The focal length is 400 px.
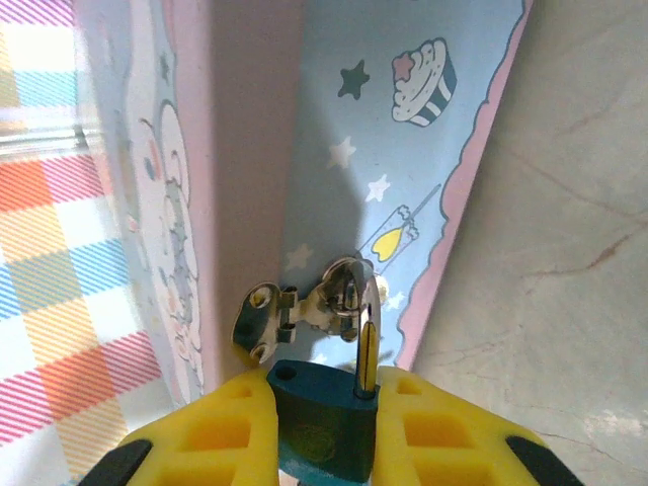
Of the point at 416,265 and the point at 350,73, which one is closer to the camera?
the point at 350,73

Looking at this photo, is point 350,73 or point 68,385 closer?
point 350,73

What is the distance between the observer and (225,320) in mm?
81

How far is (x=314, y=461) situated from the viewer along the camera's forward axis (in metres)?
0.081

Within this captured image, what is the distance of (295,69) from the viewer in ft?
0.203

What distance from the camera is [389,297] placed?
119 millimetres

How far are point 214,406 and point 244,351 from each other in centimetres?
1.5

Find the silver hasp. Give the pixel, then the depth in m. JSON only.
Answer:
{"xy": [294, 314], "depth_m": 0.087}

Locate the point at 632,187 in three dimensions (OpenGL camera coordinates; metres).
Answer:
(0.070, 0.013, -0.088)

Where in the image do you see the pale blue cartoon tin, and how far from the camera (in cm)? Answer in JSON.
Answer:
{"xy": [405, 152], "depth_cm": 8.9}

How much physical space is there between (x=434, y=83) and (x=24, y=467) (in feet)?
2.445

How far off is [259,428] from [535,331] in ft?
0.287

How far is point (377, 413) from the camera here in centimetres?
7.2

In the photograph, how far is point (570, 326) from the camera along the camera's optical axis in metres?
0.106

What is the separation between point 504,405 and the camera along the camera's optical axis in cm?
13.0

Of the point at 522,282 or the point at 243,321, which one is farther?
the point at 522,282

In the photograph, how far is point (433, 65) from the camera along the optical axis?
0.268 ft

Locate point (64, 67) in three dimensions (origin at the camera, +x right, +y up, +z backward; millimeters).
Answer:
(-377, 262, -583)

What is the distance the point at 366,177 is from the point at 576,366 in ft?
0.263

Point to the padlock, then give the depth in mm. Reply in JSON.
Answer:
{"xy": [320, 430], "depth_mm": 79}
